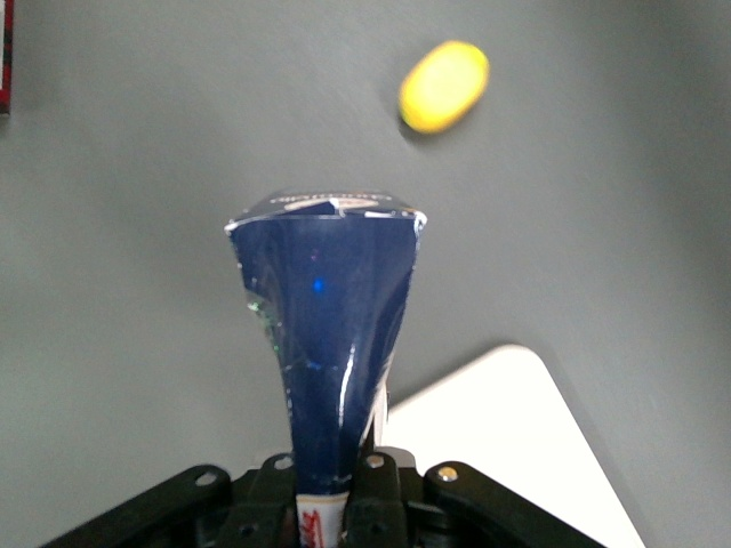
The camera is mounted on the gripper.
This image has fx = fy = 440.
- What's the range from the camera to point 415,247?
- 12.2 centimetres
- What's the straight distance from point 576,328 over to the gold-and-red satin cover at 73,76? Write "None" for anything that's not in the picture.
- None
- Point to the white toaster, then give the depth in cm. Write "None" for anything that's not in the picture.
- None
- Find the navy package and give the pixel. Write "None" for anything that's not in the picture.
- 331,331
